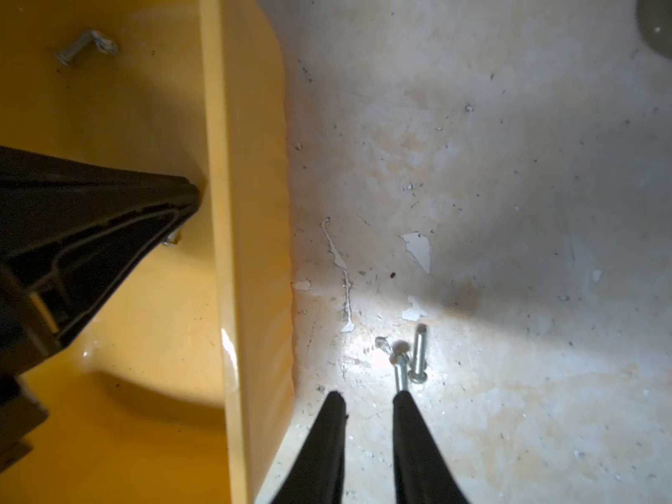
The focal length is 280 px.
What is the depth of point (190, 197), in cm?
14.1
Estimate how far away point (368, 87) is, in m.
0.130
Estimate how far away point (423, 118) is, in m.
0.128
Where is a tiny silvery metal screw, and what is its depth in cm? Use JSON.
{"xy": [416, 373], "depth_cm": 14.5}
